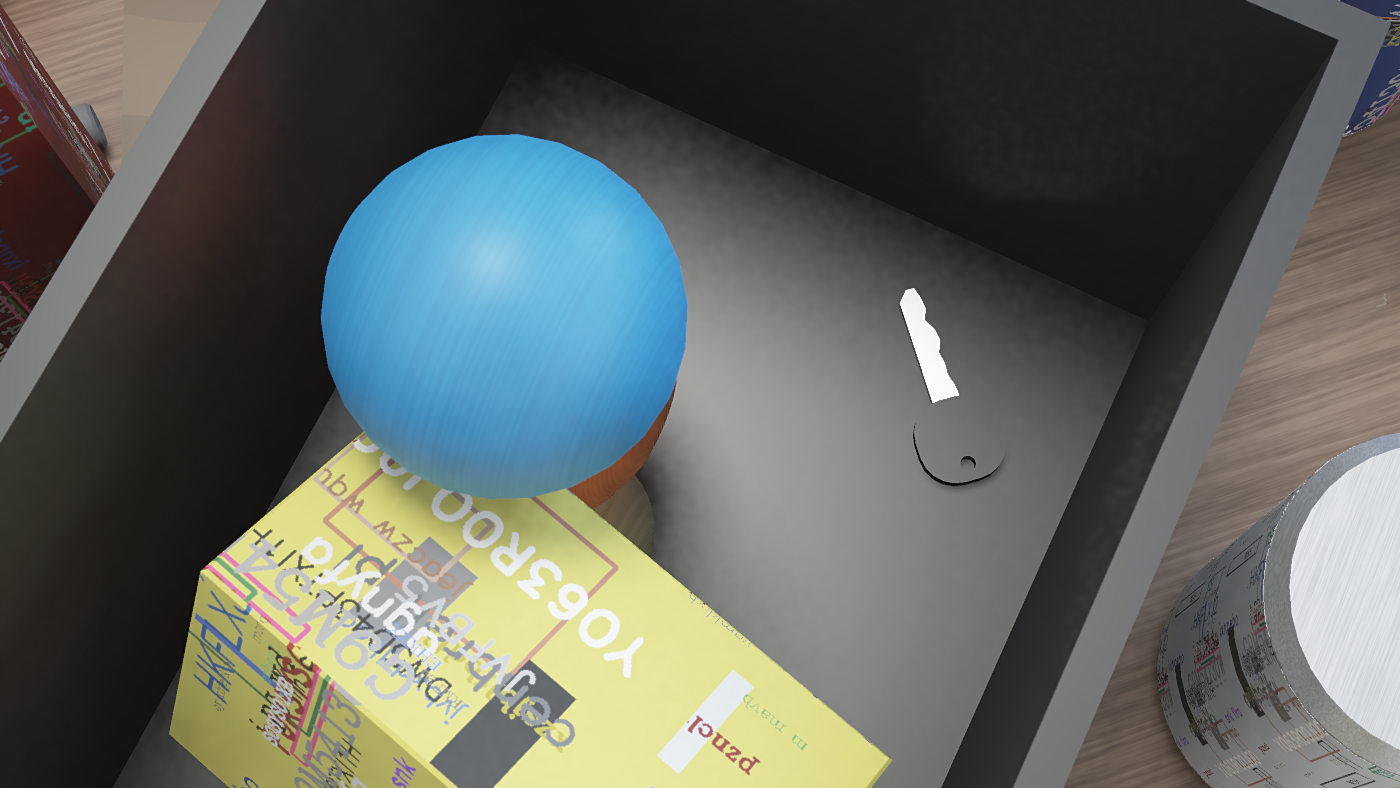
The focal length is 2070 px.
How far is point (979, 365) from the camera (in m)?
0.55
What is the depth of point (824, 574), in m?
0.53
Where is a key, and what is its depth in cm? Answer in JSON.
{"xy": [949, 412], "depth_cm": 53.9}
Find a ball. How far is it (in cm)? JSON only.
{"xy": [504, 316], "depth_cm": 35.7}
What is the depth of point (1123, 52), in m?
0.43
